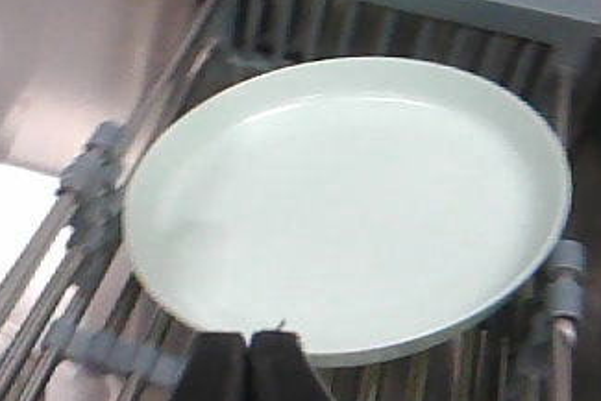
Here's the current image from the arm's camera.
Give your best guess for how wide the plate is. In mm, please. 169 mm
